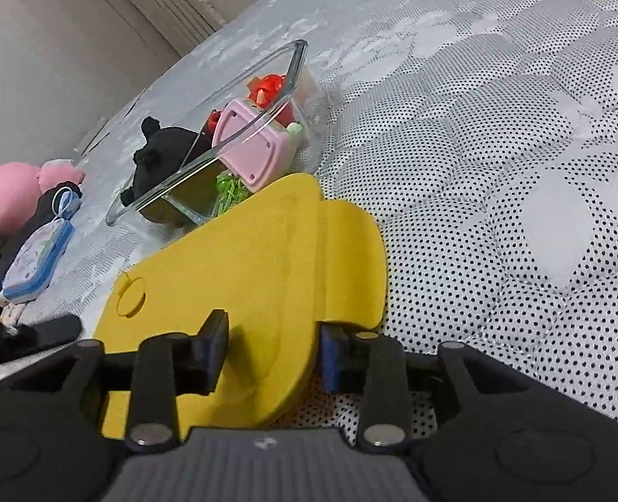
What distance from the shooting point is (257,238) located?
0.178 meters

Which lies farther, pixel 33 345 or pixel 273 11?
pixel 273 11

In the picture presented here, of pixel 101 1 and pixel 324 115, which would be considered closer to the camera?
pixel 324 115

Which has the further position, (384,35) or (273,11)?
(273,11)

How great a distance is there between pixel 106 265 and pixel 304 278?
0.311 meters

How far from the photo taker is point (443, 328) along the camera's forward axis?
13.4 centimetres

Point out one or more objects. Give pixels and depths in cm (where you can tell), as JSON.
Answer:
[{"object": "clear glass rectangular container", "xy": [224, 150]}, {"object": "blue-edged pouch", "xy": [38, 261], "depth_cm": 49.4}, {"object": "pink stuffed animal", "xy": [1, 208], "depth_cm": 74.5}, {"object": "small pink plastic case", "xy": [256, 147]}]

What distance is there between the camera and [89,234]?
500mm

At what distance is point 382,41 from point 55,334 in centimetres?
34.3

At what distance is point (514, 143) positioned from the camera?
16.4cm

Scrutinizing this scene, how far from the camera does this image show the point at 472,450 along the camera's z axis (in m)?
0.054

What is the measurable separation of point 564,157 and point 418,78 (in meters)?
0.138

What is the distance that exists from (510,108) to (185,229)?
24.3cm

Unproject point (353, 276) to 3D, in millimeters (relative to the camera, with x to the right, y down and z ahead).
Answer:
(16, 9, 139)

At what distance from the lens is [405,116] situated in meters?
0.229

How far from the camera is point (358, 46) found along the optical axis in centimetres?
34.7

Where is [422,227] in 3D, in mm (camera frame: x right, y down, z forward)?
(49, -10, 167)

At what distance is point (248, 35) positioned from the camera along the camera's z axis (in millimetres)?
758
